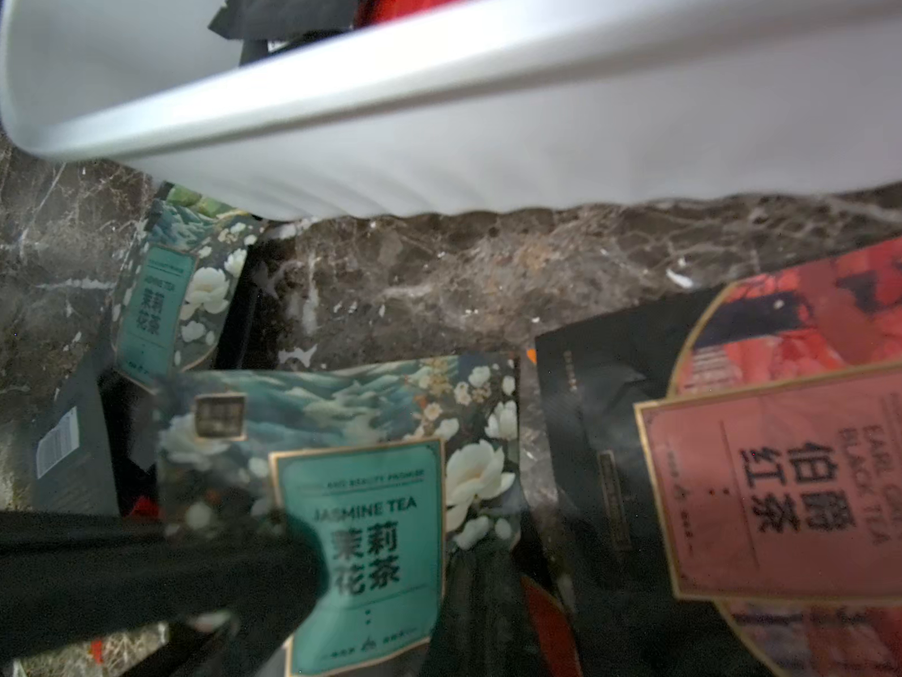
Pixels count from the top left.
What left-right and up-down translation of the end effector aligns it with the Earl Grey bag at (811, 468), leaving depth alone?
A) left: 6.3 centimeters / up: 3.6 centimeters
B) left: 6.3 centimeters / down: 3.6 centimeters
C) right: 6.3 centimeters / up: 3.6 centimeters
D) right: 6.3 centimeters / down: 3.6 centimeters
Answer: C)
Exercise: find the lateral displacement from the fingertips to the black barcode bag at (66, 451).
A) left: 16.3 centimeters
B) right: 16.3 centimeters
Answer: A)
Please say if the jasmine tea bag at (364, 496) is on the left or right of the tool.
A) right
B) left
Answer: B)
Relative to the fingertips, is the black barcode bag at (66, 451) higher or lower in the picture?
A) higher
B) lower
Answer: A)
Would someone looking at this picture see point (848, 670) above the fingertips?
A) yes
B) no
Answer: B)
